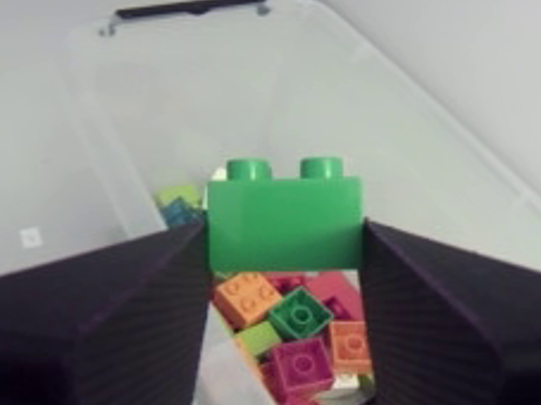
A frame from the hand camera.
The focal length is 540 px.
Q: The spot at <65, 132> closer than the spot at <306, 44>?
1: No
2: Yes
A: 1
Q: The spot at <425, 291> closer than the spot at <482, 215>?
1: No
2: Yes
A: 2
Q: The spot at <139, 222> closer than the spot at <20, 58>?
1: Yes
2: No
A: 1
